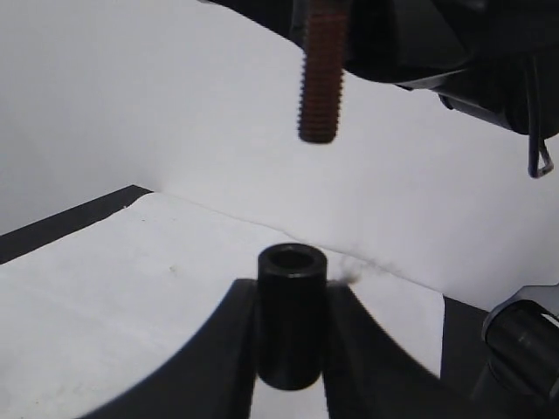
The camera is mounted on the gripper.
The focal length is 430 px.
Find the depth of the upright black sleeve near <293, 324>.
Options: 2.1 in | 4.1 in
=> 4.1 in
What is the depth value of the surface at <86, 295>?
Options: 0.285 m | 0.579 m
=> 0.579 m
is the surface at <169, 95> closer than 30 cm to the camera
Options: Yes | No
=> No
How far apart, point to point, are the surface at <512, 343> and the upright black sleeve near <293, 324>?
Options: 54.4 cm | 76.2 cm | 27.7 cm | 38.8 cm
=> 38.8 cm
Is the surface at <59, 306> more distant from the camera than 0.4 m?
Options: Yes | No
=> Yes
